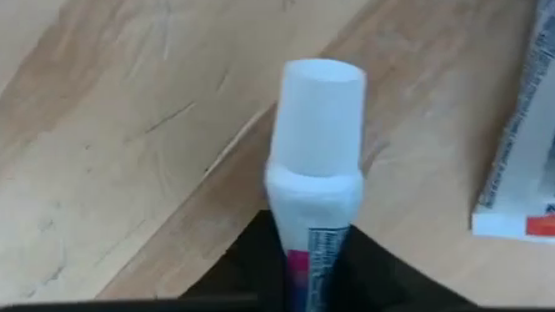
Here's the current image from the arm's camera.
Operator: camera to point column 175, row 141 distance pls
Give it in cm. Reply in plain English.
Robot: Along the camera's viewing axis, point column 175, row 141 is 9.1cm out.
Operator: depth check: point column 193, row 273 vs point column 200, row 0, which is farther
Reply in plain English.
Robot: Checking point column 193, row 273 against point column 200, row 0, the farther from the camera turns out to be point column 193, row 273.
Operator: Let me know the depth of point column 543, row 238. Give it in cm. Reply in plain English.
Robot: In this image, the depth of point column 543, row 238 is roughly 11.8cm.
